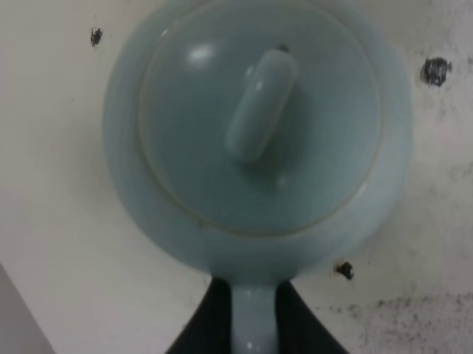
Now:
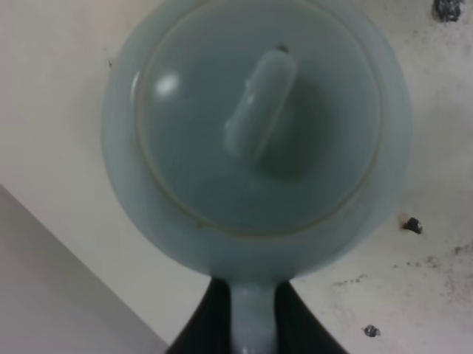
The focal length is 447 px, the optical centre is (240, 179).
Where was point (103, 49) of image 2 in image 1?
[91, 14]
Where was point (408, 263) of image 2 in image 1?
[330, 307]
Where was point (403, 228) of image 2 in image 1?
[336, 271]
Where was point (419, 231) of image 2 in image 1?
[350, 277]
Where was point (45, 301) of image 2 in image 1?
out of view
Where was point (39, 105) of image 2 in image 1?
out of view
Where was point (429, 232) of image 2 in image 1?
[358, 280]
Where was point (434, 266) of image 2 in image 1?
[354, 315]
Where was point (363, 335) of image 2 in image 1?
out of view
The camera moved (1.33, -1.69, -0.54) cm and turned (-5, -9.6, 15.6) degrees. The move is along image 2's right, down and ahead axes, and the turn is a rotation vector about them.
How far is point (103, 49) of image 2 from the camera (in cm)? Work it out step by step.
Match in image 1: (91, 14)
Lens distortion: small
Corrected for the turn = (91, 14) rotated by (5, 9.6, -15.6) degrees = (124, 14)
Disparity in y = 14 - 49 = -35 px
Pixels from centre = 14 - 179 = -165 px
Depth = (focal length * move down - pixels from centre * move ahead) / disparity = (447 * (-1.69) - (-165) * (-0.54)) / (-35) = (-755.43 - 89.1) / (-35) = -844.53 / (-35) = 24.1 cm
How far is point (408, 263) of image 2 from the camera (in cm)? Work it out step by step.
Match in image 1: (330, 307)
Lens distortion: small
Corrected for the turn = (330, 307) rotated by (5, 9.6, -15.6) degrees = (436, 232)
Disparity in y = 232 - 263 = -31 px
Pixels from centre = 232 - 179 = 53 px
Depth = (focal length * move down - pixels from centre * move ahead) / disparity = (447 * (-1.69) - 53 * (-0.54)) / (-31) = (-755.43 - (-28.62)) / (-31) = -726.81 / (-31) = 23.4 cm
